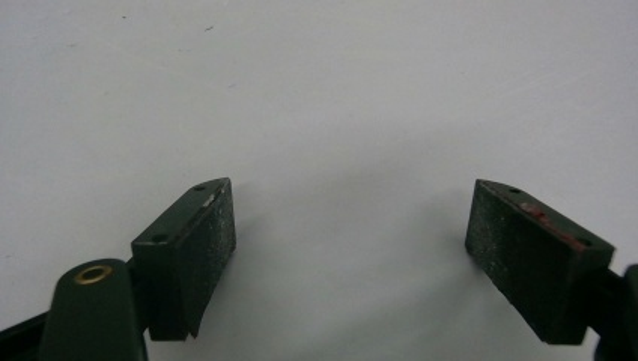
<question>Which one is more in the foreground, the surface at (360,292) or the surface at (110,89)?</question>
<answer>the surface at (360,292)</answer>
<question>Along the viewing direction, how far away is the surface at (531,333)?</question>
<answer>9.7 centimeters</answer>
<question>What distance is there between the surface at (360,292) and the surface at (531,333)?</question>
<answer>5.2 centimeters</answer>
<question>How far is the surface at (334,18) from me, looking through this camera?</question>
<answer>16.3 centimeters</answer>
<question>closer one? the surface at (456,125) / the surface at (357,339)</question>
<answer>the surface at (357,339)</answer>
